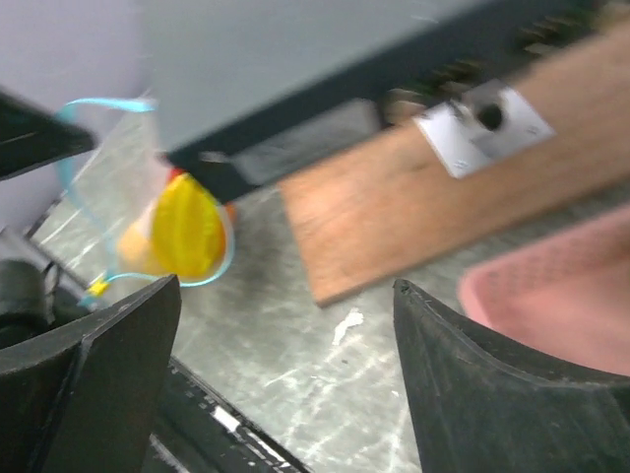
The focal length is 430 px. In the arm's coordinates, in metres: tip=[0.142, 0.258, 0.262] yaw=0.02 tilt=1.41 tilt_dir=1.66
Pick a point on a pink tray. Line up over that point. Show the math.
Pink tray: at (548, 295)
Going straight down, the gripper lands at: (415, 400)
Error right in the picture ≈ 0.118 m
Error up in the picture ≈ 0.075 m
Picture right, in the arm's axes = (cos(yaw), sin(yaw)) = (cos(0.02), sin(0.02)) = (1.000, 0.020)
Picture up, in the arm's axes = (-sin(yaw), cos(yaw)) = (-0.020, 1.000)
Move = error right · picture right + error up · picture up = 0.118 · (1.000, 0.020) + 0.075 · (-0.020, 1.000) = (0.116, 0.077) m
New position = tip + move = (0.142, 0.258) + (0.116, 0.077) = (0.258, 0.335) m
Distance to move = √(0.116² + 0.077²) = 0.139 m
Lined up before moving (within 0.02 m)? 0.139 ≥ 0.02, so no
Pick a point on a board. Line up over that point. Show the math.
Board: at (380, 212)
Going straight down, the gripper lands at: (415, 400)
Error right in the picture ≈ -0.009 m
Error up in the picture ≈ 0.178 m
Picture right, in the arm's axes = (cos(yaw), sin(yaw)) = (cos(0.02), sin(0.02)) = (1.000, 0.020)
Picture up, in the arm's axes = (-sin(yaw), cos(yaw)) = (-0.020, 1.000)
Move = error right · picture right + error up · picture up = -0.009 · (1.000, 0.020) + 0.178 · (-0.020, 1.000) = (-0.013, 0.178) m
New position = tip + move = (0.142, 0.258) + (-0.013, 0.178) = (0.129, 0.436) m
Distance to move = √((-0.013)² + 0.178²) = 0.178 m
Lined up before moving (within 0.02 m)? 0.178 ≥ 0.02, so no
